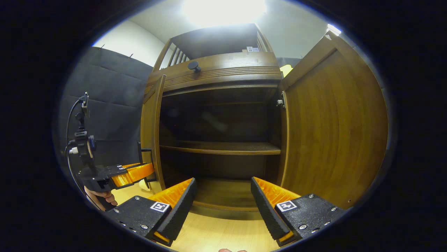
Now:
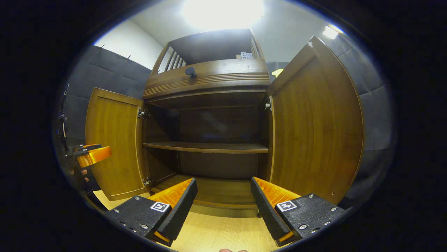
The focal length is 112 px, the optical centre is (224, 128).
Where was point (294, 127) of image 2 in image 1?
[313, 127]
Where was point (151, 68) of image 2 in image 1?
[152, 65]
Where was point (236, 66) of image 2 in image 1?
[244, 59]
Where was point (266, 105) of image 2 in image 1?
[279, 101]
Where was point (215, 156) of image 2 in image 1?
[222, 156]
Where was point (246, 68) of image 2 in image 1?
[255, 61]
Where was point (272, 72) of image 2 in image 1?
[280, 67]
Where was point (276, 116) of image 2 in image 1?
[290, 113]
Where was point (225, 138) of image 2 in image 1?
[232, 137]
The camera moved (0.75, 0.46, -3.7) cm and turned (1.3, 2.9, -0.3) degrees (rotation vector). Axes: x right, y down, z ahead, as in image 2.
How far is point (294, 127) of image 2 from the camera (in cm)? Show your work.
Match in image 1: (313, 127)
Lens distortion: too large to triangulate
Depth by eye ≈ 19.9 cm
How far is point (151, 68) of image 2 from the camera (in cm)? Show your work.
Match in image 1: (152, 65)
Lens distortion: too large to triangulate
Depth by eye ≈ 114.7 cm
